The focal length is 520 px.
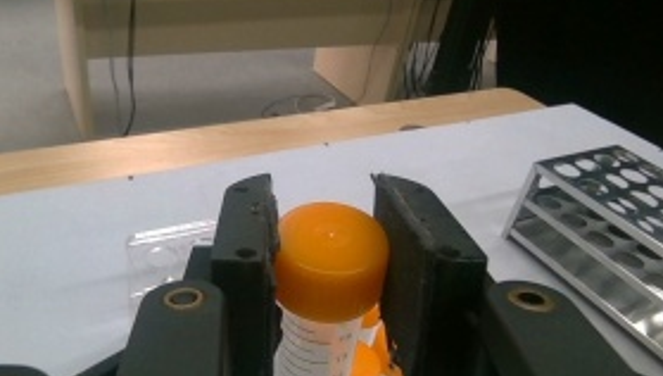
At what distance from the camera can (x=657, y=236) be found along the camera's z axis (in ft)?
1.16

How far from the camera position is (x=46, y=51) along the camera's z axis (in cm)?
233.0

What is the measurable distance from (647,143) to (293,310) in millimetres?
690

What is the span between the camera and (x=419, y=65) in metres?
2.00

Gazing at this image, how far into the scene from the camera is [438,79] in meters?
1.72

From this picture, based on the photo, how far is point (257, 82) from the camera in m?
2.29

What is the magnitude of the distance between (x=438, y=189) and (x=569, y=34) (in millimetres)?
1126

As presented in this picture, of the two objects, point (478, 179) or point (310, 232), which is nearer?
point (310, 232)

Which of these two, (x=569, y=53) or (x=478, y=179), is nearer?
(x=478, y=179)

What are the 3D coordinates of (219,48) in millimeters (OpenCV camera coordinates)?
(-360, -443, 1638)

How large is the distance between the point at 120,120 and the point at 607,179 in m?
1.69

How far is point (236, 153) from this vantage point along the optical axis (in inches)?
20.80

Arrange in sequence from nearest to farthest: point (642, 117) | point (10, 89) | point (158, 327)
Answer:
point (158, 327) → point (642, 117) → point (10, 89)

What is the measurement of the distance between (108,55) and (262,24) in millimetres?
492

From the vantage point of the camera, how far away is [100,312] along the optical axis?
30.4cm

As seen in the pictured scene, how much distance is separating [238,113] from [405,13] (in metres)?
0.71

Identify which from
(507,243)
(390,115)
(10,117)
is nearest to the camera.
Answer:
(507,243)

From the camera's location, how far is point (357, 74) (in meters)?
2.13

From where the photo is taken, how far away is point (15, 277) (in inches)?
12.33

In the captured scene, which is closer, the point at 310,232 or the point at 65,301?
the point at 310,232

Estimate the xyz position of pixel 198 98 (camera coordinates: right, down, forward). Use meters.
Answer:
(-0.542, -0.360, 2.058)

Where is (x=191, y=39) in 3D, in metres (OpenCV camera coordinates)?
(-0.437, -0.460, 1.578)

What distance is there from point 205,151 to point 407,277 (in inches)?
18.08
